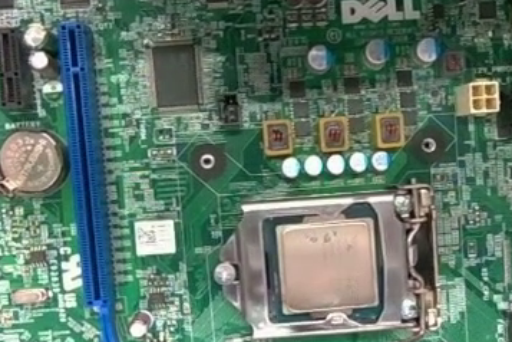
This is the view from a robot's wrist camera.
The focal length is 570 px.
**How far back from the lens is the metal-framed socket @ (x=248, y=273)? Round it.**
19 cm

**Tell me how wide the cpu @ (x=324, y=265) is. Round it.**
3 cm

**Between the metal-framed socket @ (x=248, y=273) and the green motherboard @ (x=190, y=26), what's the distance? Round it.**
8 cm

**How distant is the coin battery @ (x=29, y=158) from the cpu @ (x=324, y=265)? Round it.**
10 cm

